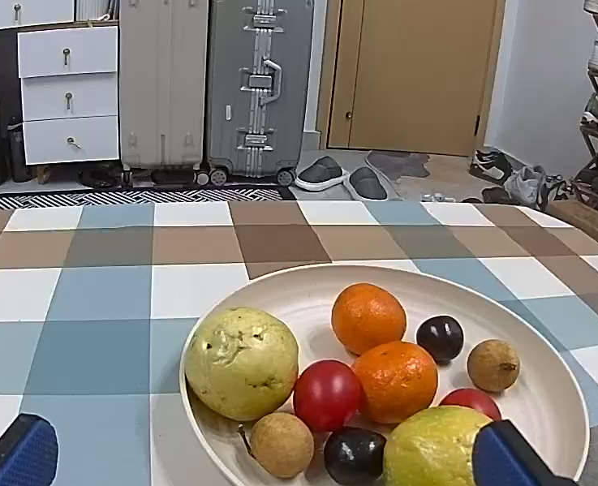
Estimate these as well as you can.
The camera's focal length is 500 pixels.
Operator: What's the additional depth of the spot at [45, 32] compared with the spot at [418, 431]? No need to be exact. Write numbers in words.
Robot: One hundred forty-five centimetres
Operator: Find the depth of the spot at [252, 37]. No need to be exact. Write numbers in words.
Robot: One hundred eighty-three centimetres
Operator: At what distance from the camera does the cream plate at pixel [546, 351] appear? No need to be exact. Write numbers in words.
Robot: Twenty-eight centimetres
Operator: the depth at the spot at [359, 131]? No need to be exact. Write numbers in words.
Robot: Two hundred seventy centimetres
